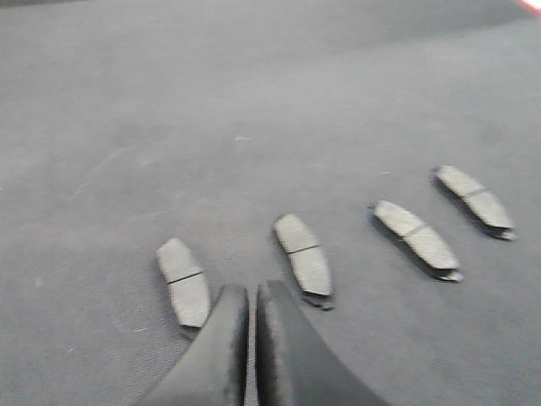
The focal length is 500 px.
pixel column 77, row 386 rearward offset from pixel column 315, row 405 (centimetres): 32.9
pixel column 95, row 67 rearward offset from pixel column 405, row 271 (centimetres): 21.1
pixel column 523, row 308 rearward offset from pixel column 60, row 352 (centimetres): 6.5
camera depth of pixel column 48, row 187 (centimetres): 54.6
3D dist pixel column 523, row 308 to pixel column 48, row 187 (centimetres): 49.2
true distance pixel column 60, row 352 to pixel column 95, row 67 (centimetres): 43.9
